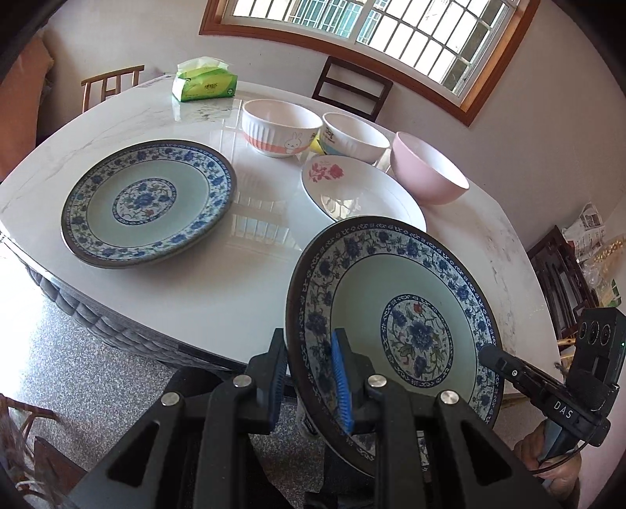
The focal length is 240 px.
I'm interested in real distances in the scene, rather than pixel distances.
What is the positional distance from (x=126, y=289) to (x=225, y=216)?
11.7 centimetres

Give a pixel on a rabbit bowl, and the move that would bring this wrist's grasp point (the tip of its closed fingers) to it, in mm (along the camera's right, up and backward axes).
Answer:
[279, 127], offset (-34, 203, -116)

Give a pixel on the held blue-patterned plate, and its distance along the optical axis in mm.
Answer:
(394, 313), 179 mm

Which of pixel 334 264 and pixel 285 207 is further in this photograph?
pixel 285 207

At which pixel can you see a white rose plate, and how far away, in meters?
(360, 192), 0.321 meters

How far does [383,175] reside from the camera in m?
0.32

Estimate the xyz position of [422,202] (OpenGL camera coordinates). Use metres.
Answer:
(0.182, 0.109, -0.345)

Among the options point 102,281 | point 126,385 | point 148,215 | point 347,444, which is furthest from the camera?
point 126,385

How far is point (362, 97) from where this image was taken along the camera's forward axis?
0.95 m

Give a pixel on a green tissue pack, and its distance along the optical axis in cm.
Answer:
[206, 79], 35.1 cm

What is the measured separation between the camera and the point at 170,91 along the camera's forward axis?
392 millimetres

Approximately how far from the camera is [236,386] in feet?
0.24

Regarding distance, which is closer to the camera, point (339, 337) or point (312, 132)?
point (339, 337)

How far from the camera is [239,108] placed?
0.40 meters

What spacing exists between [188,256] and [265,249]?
6.9 centimetres

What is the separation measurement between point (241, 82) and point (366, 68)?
0.70m

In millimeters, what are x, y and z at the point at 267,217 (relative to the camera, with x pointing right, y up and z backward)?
(-42, 54, -238)

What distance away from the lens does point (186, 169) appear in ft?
0.76

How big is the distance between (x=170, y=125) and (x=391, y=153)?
36.5cm

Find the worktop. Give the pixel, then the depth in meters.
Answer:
[219, 289], 0.178 meters

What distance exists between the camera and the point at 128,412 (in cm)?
54.2

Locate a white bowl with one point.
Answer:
(351, 134)

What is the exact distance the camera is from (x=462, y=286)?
20.3cm
